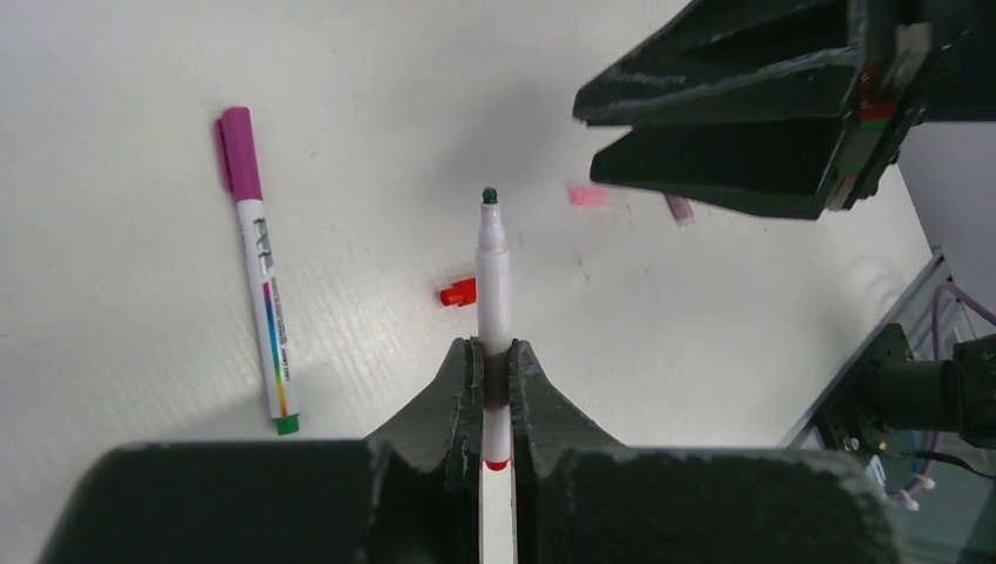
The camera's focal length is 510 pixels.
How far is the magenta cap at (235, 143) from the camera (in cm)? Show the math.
Real size ~ 4.0 cm
Edges: (230, 108), (244, 199)
Size in the image = sqrt((244 - 230)**2 + (199 - 108)**2) = 92 px
Distance from the camera = focal length * real size / size in the image = 510 * 4.0 / 92 = 22.2 cm
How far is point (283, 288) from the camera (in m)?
0.223
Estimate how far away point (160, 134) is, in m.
0.208
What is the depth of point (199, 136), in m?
0.215
